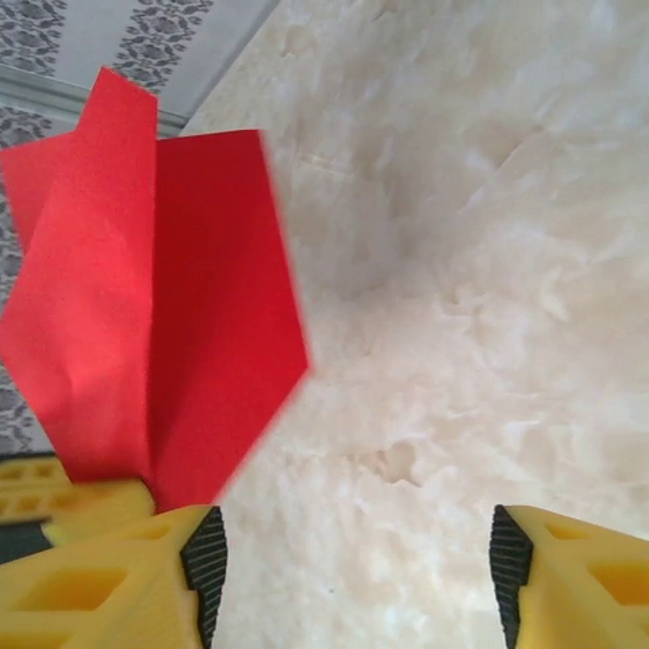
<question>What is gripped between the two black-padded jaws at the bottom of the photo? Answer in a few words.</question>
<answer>Nothing, the jaws are open</answer>
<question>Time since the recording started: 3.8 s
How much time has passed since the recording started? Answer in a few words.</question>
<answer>3.8 s</answer>
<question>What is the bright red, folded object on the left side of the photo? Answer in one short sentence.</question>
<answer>It is a folded piece of paper.</answer>
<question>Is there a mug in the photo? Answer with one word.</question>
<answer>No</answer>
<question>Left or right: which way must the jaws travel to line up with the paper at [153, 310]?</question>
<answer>Left.</answer>
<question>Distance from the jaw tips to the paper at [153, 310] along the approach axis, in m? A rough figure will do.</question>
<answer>0.11m.</answer>
